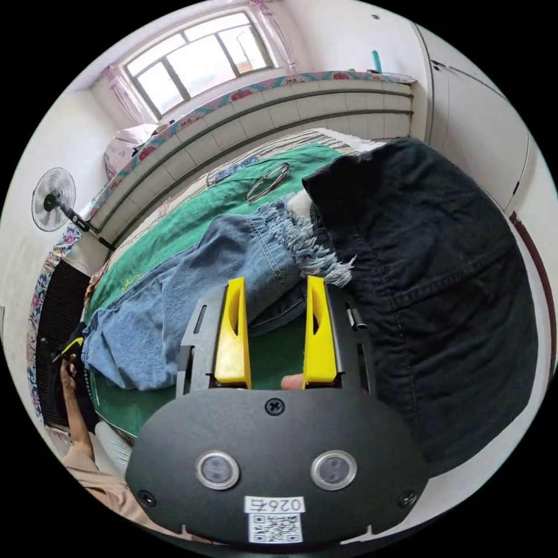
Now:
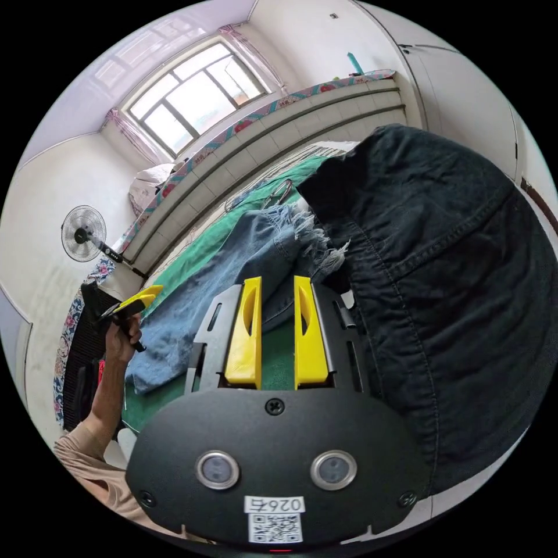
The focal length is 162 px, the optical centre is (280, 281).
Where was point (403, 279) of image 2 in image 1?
[404, 310]
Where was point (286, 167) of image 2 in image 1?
[281, 148]
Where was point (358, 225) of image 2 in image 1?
[365, 239]
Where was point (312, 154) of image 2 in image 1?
[312, 140]
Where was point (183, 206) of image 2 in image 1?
[159, 172]
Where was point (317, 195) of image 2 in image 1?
[325, 194]
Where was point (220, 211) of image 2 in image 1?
[200, 184]
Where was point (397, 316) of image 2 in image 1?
[393, 343]
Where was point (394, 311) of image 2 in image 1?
[392, 338]
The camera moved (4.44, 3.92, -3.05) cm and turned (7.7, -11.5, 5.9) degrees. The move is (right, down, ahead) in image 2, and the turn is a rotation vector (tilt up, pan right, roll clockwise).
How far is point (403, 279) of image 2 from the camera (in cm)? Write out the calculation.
Match in image 1: (404, 310)
Lens distortion: too large to triangulate
Depth by eye ≈ 15.7 cm
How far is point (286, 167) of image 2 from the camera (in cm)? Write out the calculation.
Match in image 1: (281, 148)
Lens distortion: too large to triangulate
Depth by eye ≈ 67.6 cm
